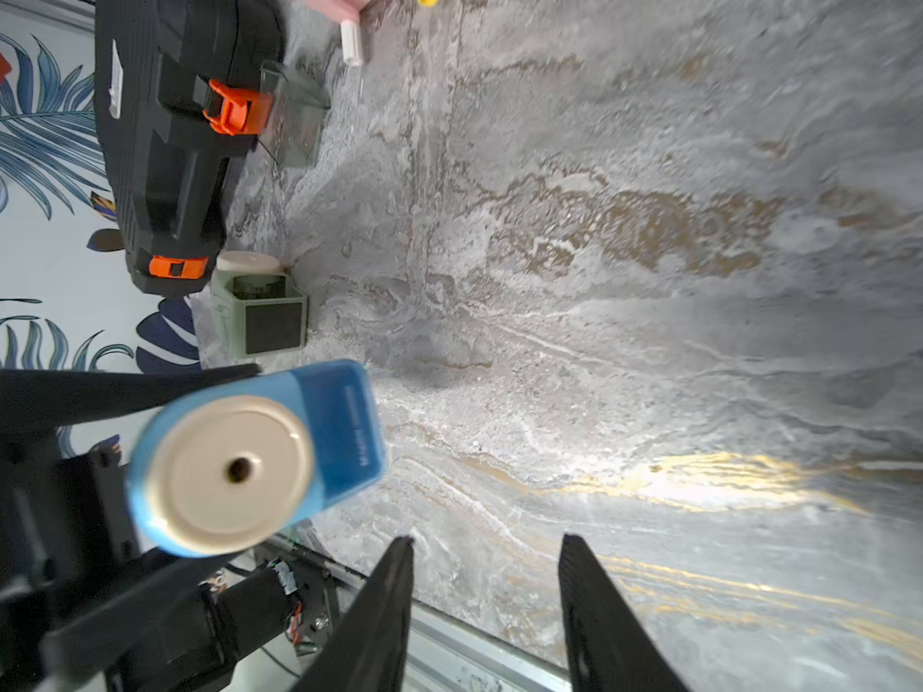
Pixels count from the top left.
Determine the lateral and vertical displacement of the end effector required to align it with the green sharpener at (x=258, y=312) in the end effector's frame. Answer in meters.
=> Move the gripper 0.186m left and 0.033m down.
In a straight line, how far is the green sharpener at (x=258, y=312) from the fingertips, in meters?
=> Estimated at 0.291m.
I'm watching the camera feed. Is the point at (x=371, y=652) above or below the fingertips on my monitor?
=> The point at (x=371, y=652) appears below the fingertips in the photo.
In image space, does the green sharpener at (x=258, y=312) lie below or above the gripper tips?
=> In the picture, the green sharpener at (x=258, y=312) is above the gripper tips.
